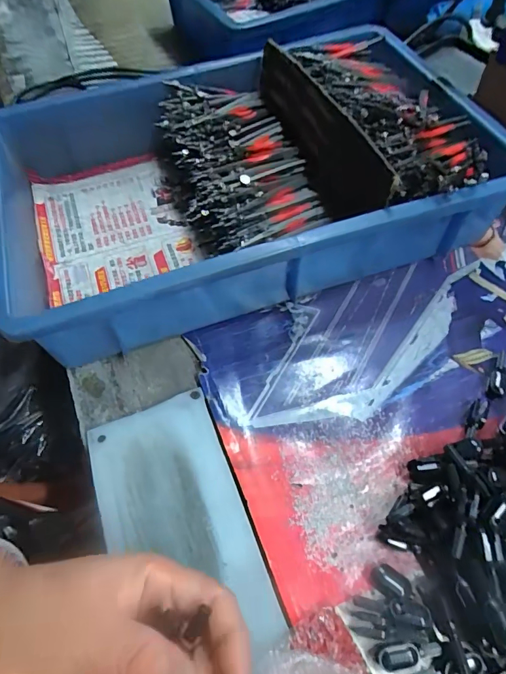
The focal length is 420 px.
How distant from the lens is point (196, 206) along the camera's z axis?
0.410 metres

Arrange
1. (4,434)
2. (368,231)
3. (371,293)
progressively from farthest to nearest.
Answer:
(4,434), (371,293), (368,231)

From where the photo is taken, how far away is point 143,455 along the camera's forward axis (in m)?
0.301

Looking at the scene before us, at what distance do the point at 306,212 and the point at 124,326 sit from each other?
19.0 centimetres

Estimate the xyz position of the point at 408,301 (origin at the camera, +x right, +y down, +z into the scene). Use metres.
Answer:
(0.138, -0.029, 0.384)

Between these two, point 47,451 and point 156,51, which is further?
point 156,51

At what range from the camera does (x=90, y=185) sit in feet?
1.636

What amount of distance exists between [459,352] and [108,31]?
2.513 feet

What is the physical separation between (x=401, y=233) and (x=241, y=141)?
18.1 centimetres

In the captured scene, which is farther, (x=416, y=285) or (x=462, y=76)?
(x=462, y=76)

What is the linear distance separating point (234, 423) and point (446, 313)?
21.1 cm

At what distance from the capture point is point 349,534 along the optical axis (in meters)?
0.270

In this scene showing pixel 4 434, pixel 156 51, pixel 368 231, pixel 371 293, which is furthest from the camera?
pixel 156 51

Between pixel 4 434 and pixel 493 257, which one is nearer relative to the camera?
pixel 493 257

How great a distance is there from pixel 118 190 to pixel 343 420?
1.174 feet

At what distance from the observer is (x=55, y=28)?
75.9 cm

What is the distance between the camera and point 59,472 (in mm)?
479

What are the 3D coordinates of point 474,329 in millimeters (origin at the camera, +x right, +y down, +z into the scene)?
(188, -4, 365)

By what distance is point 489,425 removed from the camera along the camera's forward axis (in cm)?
31.1

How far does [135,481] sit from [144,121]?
1.265 ft

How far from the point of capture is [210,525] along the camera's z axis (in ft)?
0.883

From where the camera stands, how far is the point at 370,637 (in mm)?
232

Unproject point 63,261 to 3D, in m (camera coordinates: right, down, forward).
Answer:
(-0.187, -0.072, 0.425)
